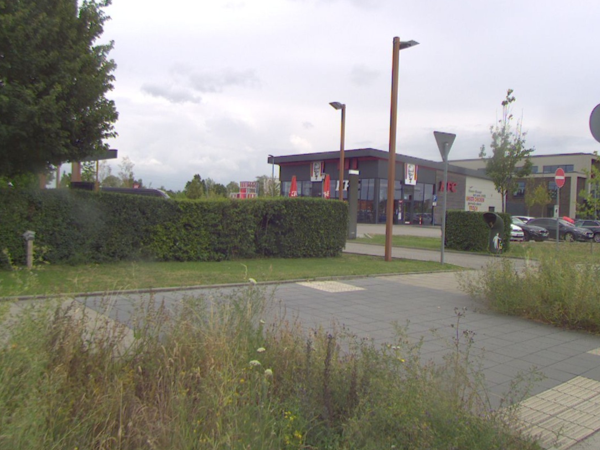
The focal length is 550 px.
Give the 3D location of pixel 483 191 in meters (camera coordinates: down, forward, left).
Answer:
(-3.59, 61.54, -20.28)

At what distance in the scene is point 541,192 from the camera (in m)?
60.8

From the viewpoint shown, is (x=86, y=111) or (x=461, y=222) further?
(x=461, y=222)

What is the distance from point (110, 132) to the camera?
35.4 feet

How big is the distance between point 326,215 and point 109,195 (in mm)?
5757

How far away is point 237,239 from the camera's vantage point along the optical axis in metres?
13.1

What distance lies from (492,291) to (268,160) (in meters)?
52.7

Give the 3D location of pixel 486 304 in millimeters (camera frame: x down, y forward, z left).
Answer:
(1125, 8262, -2763)

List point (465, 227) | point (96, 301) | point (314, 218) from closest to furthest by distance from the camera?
1. point (96, 301)
2. point (314, 218)
3. point (465, 227)

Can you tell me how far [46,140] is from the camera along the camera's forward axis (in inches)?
349

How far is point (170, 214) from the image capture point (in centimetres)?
1192

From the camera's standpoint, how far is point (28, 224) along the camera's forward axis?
9.64 metres

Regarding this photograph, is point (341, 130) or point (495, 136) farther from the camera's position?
point (341, 130)

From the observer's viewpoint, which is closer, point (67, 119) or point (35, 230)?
point (67, 119)

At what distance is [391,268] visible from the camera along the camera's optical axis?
12066 mm

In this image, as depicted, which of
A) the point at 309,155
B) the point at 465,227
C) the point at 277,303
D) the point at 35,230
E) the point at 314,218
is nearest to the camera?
the point at 277,303

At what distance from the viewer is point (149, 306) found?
671cm

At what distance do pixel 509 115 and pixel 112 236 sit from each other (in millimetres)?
16532

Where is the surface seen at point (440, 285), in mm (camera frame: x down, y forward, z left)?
(1055, 10077, -2553)

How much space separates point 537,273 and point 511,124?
15.8m

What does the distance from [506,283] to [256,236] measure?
23.0 feet

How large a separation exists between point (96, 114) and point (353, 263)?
21.2 ft

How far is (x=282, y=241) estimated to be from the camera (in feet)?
45.2
